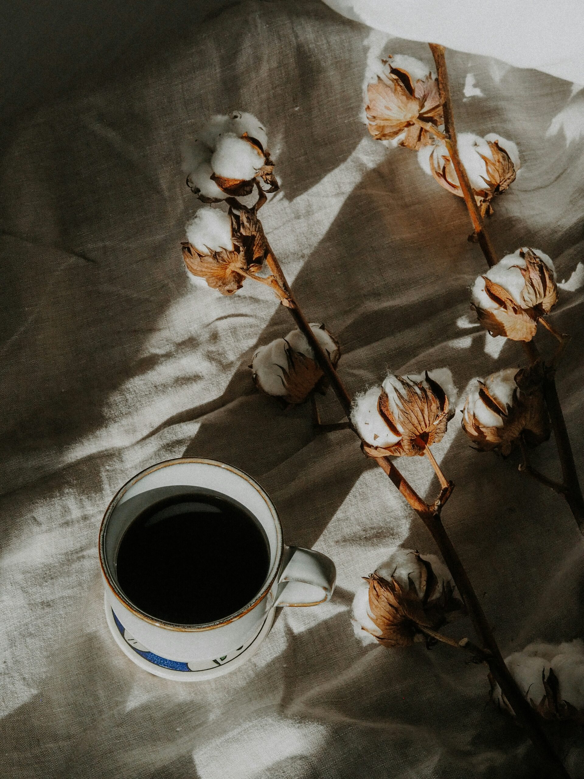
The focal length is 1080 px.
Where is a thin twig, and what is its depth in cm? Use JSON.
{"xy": [456, 157], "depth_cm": 53.4}
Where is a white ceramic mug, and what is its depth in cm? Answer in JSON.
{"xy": [230, 630], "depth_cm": 48.3}
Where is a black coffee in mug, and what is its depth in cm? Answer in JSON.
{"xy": [192, 558], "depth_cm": 53.0}
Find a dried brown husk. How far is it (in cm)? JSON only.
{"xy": [410, 606], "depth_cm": 50.3}
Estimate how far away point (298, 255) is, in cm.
62.5
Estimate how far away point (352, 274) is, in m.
0.623
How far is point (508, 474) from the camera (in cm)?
57.8
